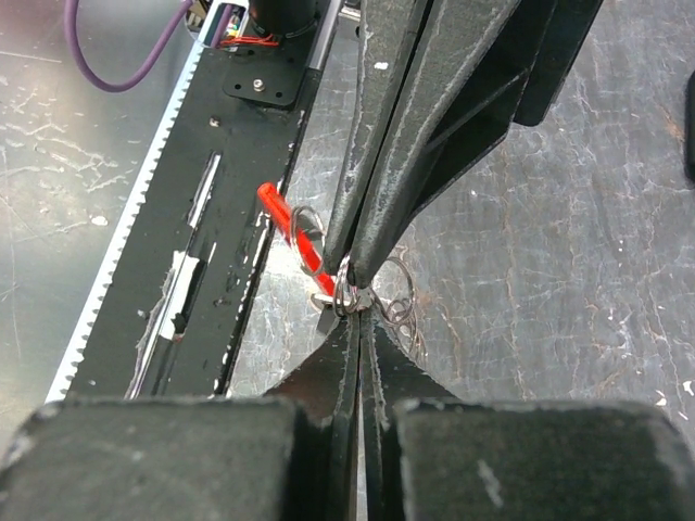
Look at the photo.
Prompt: Check which of point <17, 228> and point <368, 74> is farther from the camera.
Response: point <17, 228>

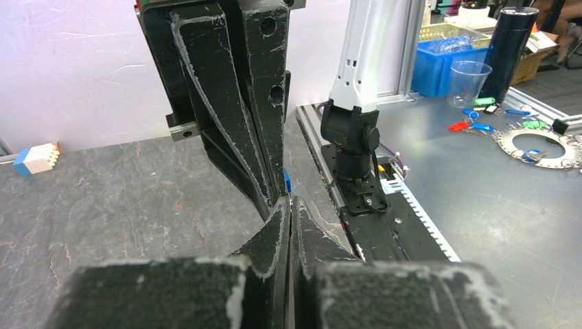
Prompt: Check which of point <500, 172> and point <265, 108> is farther from the camera.
Response: point <500, 172>

